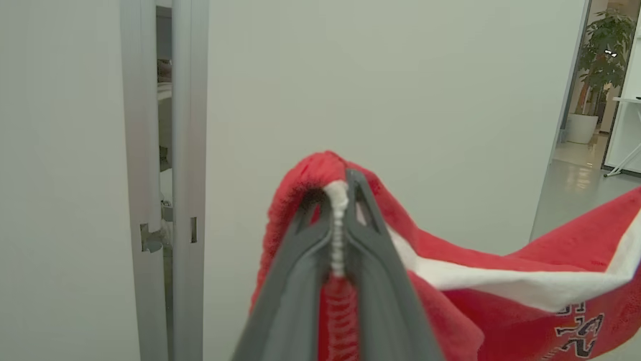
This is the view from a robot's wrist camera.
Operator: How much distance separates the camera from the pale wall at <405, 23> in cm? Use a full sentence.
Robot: The range from the camera to the pale wall at <405, 23> is 54.1 cm.
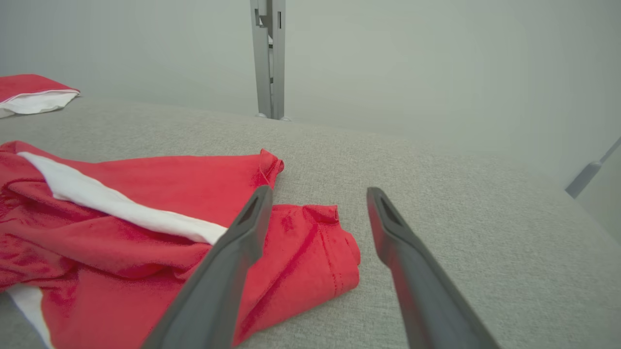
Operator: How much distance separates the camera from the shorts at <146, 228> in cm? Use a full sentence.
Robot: The range from the camera to the shorts at <146, 228> is 16.4 cm.
